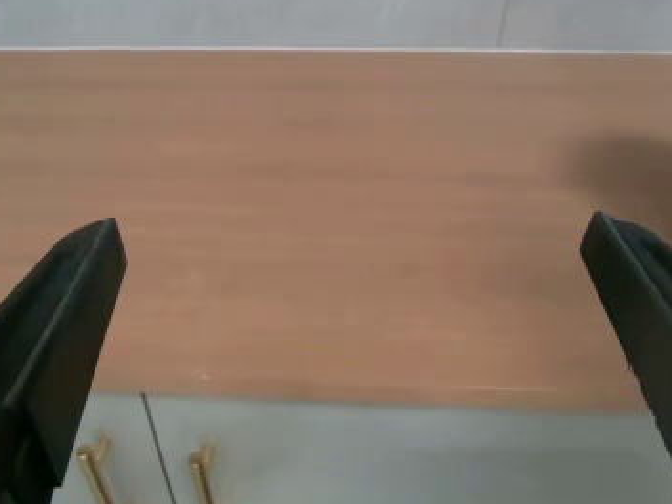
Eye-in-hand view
camera-to-spot at pixel x=516, y=384 distance: 37.7 centimetres
the spot at pixel x=422, y=373 z-depth: 38.3 centimetres
true distance the spot at pixel x=569, y=65 to the spot at pixel x=516, y=384: 62.1 centimetres
the spot at pixel x=352, y=132 camera range: 66.7 centimetres
camera depth of the spot at pixel x=462, y=134: 67.5 centimetres
nearer of the spot at pixel x=579, y=310 and the spot at pixel x=130, y=191: the spot at pixel x=579, y=310
the spot at pixel x=569, y=65 depth: 85.5 centimetres
